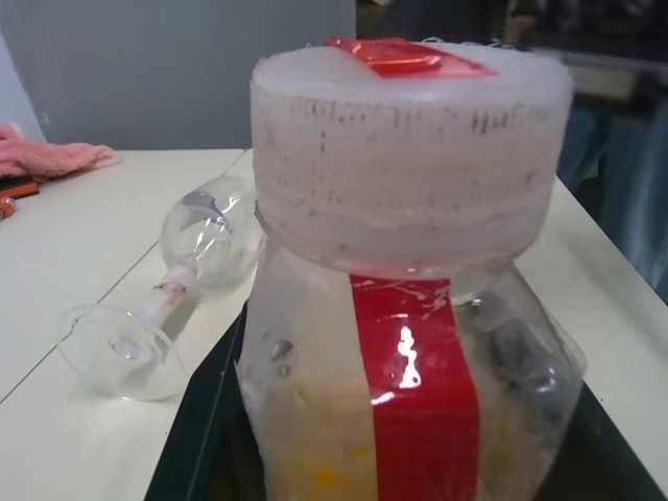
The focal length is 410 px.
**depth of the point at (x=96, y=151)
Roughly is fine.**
62cm.

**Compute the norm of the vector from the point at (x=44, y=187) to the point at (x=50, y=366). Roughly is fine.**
38cm.

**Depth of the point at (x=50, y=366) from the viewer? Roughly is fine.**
26cm.

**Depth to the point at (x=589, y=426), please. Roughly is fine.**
6cm.

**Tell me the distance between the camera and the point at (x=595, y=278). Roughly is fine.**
30cm.

